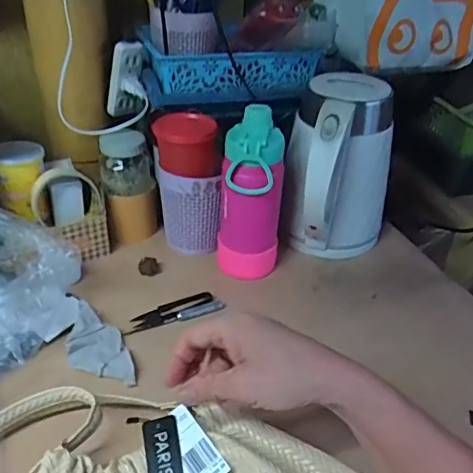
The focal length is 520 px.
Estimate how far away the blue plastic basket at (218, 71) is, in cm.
72.9
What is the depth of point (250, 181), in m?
0.60
